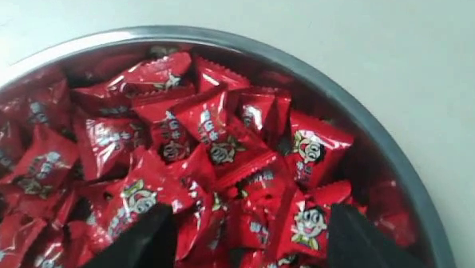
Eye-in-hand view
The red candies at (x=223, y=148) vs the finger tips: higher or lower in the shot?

The red candies at (x=223, y=148) is higher in the shot.

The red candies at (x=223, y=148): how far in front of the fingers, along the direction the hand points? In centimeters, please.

That'd be 5.4 cm.

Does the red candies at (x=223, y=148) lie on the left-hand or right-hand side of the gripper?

Confirmed: left.

